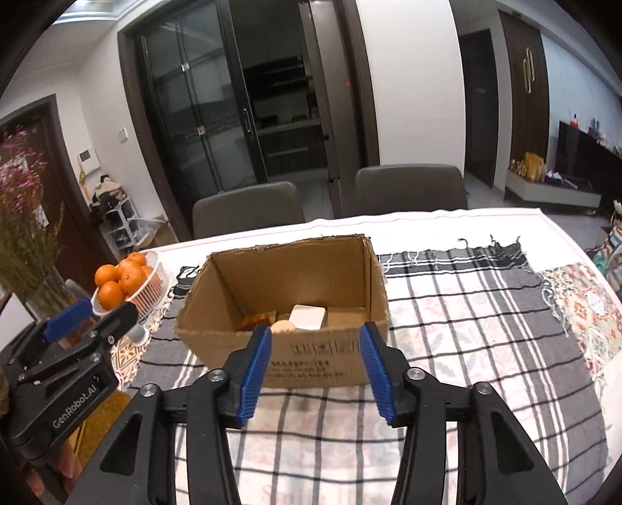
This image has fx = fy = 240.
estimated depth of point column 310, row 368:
25.9 cm
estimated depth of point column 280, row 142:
296.4 cm
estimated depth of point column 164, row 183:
145.6 cm
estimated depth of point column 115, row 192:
131.1 cm
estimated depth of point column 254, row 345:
10.3 cm
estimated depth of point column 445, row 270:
43.8 cm
